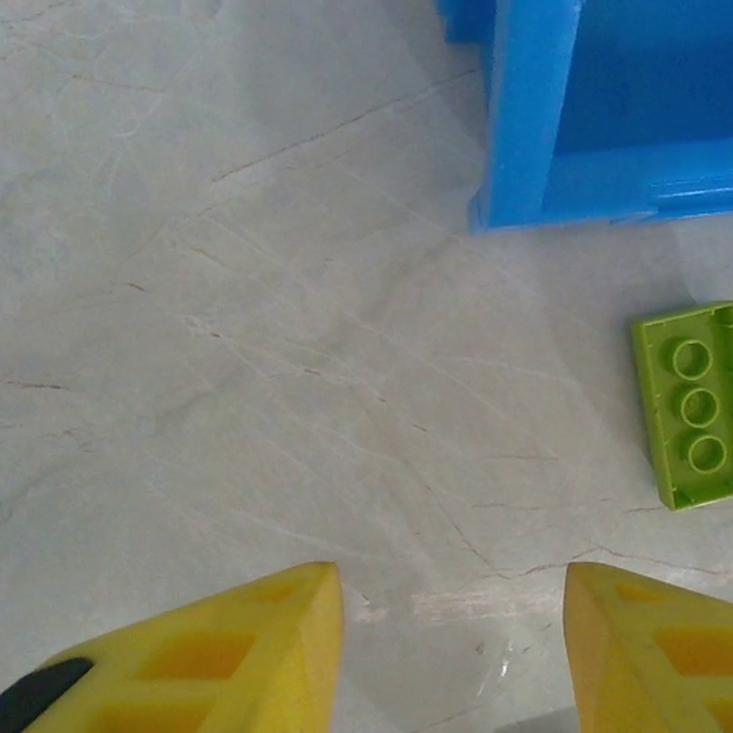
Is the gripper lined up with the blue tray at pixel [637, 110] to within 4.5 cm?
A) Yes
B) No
B) No
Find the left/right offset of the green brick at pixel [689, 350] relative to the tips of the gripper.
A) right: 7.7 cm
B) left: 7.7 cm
A) right: 7.7 cm
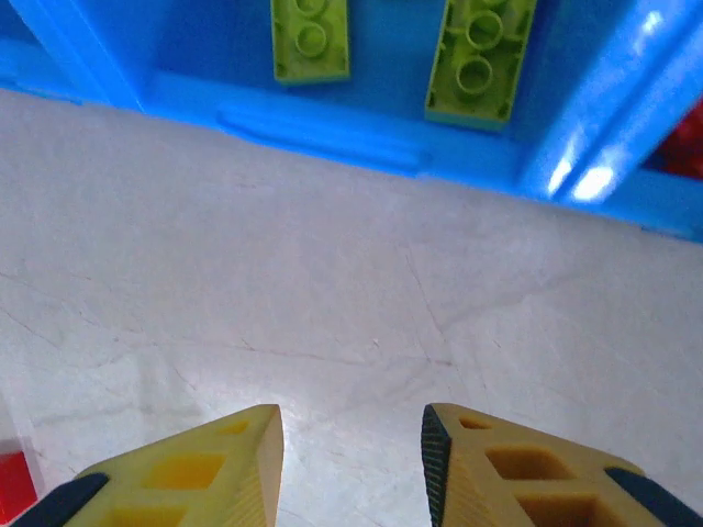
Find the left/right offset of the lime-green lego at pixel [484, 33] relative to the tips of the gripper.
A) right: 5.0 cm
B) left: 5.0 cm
A) right: 5.0 cm
